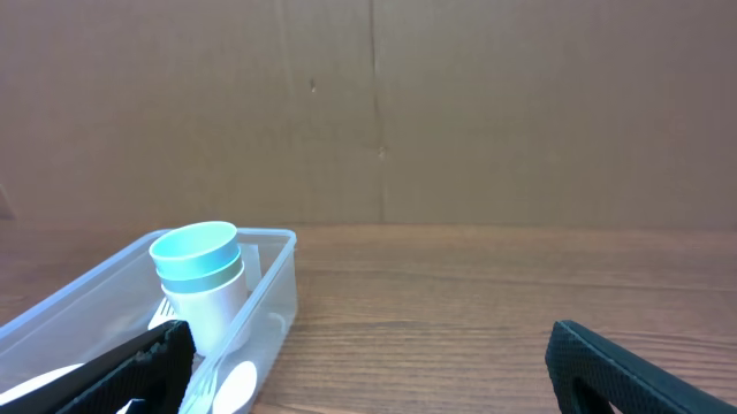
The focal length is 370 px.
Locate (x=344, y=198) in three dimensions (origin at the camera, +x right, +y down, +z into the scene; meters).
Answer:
(-0.035, -0.012, 0.646)

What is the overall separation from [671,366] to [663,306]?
0.096 m

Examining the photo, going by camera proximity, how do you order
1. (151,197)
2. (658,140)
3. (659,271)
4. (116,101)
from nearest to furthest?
(659,271)
(658,140)
(116,101)
(151,197)

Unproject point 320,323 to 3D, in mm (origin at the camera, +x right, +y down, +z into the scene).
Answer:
(-50, 133, 419)

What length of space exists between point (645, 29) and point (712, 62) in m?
0.096

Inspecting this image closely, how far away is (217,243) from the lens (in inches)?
14.86

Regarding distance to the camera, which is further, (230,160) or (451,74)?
(230,160)

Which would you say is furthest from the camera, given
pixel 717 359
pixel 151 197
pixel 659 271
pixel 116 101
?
pixel 151 197

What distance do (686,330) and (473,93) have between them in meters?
0.375

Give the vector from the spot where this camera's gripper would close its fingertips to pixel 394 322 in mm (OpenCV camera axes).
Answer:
(32, 95, 317)

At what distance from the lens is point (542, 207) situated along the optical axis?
589 millimetres

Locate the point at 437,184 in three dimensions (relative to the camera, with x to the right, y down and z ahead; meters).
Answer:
(0.116, -0.034, 0.607)

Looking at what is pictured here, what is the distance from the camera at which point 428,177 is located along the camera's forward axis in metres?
0.605

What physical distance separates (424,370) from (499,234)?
31.2cm

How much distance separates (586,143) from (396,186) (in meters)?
0.289

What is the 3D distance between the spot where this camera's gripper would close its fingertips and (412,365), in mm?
286

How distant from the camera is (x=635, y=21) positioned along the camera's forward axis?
47.6cm

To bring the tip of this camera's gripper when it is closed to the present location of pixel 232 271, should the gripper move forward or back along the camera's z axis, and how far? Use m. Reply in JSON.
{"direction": "forward", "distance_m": 0.254}

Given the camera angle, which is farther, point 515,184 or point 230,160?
point 230,160

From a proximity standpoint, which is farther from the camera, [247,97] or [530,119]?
[247,97]

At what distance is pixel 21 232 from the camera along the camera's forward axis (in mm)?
744

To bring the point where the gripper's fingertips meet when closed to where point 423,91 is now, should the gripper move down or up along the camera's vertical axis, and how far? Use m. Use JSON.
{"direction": "up", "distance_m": 0.205}

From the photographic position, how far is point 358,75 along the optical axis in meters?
0.565

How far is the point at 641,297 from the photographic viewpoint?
1.376 feet

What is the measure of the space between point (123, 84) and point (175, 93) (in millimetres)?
99

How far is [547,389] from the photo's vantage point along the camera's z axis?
1.039ft

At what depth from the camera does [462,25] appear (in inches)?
20.23
